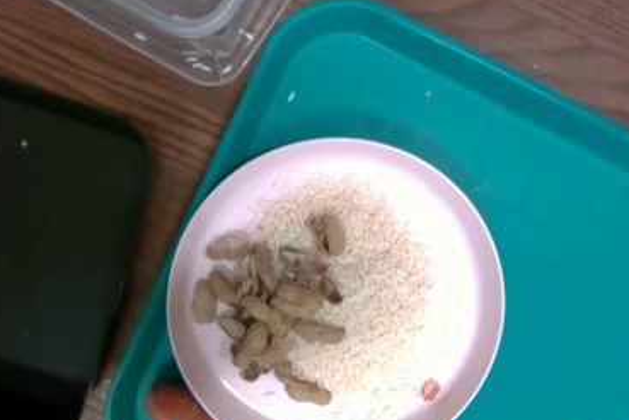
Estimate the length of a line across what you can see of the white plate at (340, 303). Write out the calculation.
True span ~ 18.7 cm
Edges: (167, 303), (503, 303)
Span in the image = 503 - 167 = 336 px
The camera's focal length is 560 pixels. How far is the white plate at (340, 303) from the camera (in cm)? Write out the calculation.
Distance = focal length * true span / span in the image = 560 * 18.7 / 336 = 31.2 cm
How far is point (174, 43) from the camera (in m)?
0.30
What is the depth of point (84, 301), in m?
0.33
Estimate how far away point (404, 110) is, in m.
0.31
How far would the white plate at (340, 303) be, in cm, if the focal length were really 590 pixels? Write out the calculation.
Distance = focal length * true span / span in the image = 590 * 18.7 / 336 = 32.8 cm
